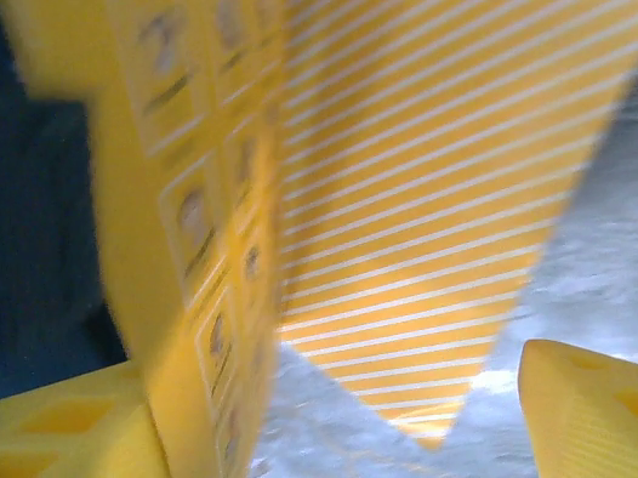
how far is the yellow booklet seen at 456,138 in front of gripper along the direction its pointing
0.067m
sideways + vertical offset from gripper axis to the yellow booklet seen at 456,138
right by 0.028m; up by 0.024m
